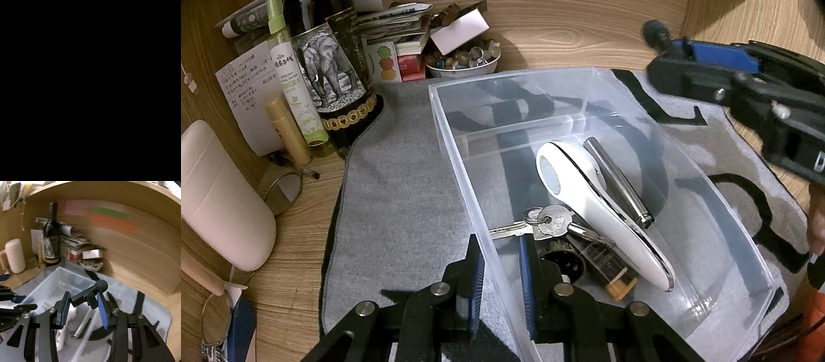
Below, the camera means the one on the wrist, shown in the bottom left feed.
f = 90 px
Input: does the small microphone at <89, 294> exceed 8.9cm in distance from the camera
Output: yes
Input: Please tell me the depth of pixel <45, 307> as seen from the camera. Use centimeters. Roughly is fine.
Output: 21
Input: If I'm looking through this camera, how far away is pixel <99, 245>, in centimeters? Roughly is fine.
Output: 40
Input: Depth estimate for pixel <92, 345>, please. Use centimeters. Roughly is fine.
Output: 16
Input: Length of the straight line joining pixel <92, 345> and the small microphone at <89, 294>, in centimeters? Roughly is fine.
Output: 16
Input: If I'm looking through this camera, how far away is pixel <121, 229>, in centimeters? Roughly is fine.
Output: 32
